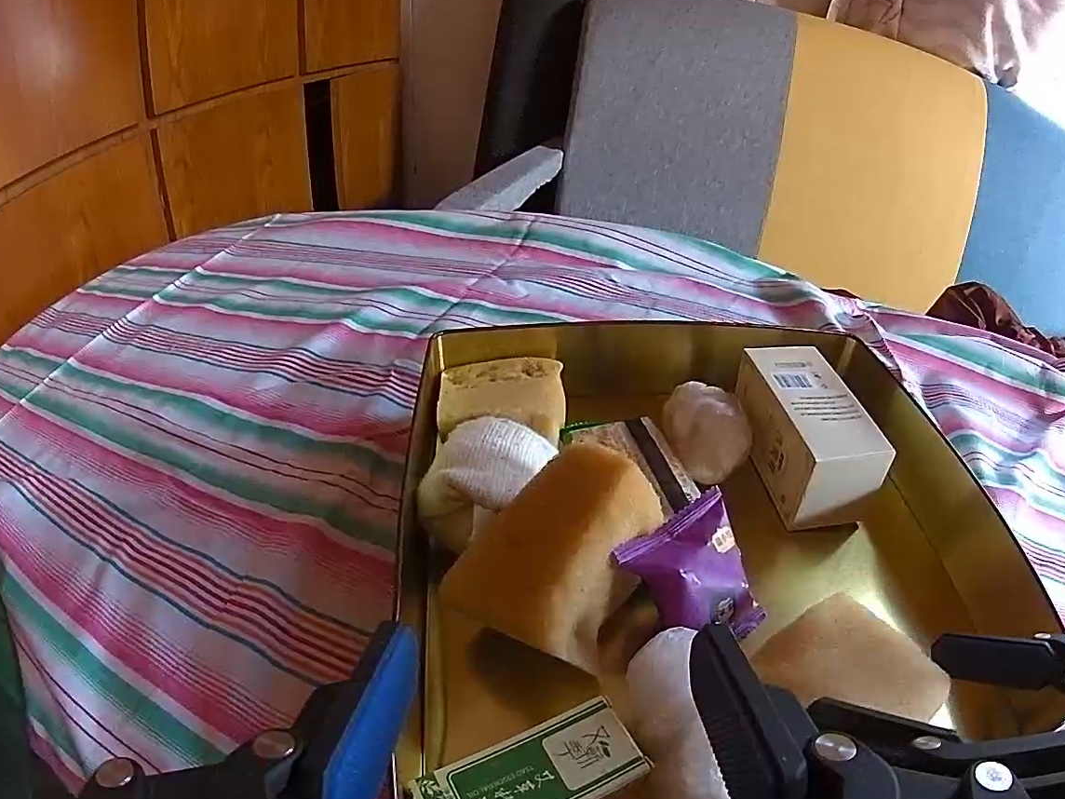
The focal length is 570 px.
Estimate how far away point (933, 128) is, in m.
0.69
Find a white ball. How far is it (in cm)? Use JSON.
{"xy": [707, 428], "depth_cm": 29.7}
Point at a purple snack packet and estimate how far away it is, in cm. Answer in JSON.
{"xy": [692, 567], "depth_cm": 20.5}
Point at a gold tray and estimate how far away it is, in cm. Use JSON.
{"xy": [929, 559], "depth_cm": 26.8}
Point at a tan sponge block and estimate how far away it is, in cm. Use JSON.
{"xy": [536, 575], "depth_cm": 18.9}
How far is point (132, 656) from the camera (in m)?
0.20
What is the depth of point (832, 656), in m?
0.18
